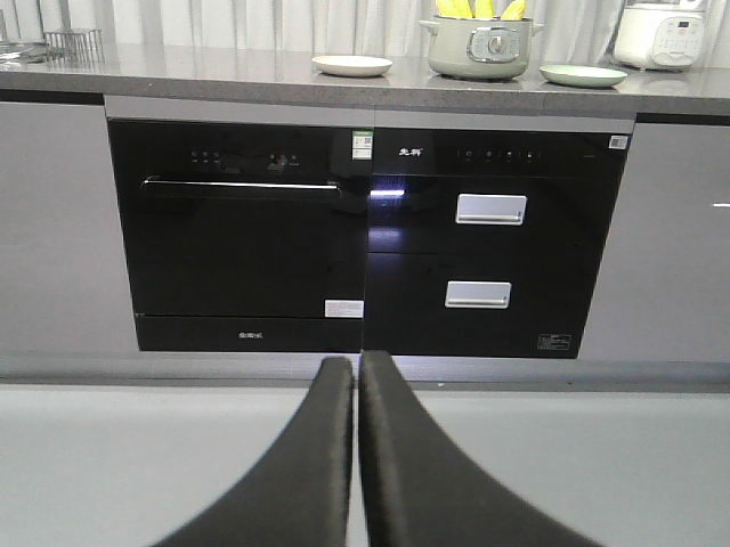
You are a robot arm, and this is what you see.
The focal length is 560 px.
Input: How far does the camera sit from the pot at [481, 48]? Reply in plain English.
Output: That's 1.26 m.
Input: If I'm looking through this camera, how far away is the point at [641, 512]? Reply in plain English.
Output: It's 1.19 m away.
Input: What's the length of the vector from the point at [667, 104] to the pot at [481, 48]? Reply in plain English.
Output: Looks like 0.42 m.
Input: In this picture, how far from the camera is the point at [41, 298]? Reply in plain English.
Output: The depth is 1.39 m.
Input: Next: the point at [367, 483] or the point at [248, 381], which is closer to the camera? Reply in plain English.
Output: the point at [367, 483]
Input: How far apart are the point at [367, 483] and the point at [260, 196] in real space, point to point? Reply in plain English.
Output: 1.22 m
